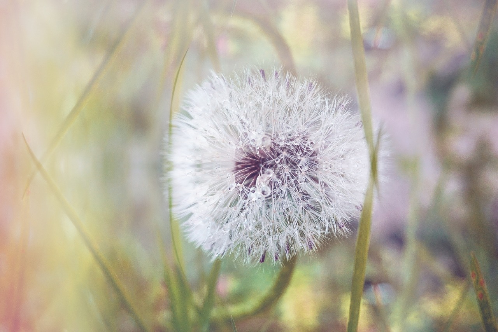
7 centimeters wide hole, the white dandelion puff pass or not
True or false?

True

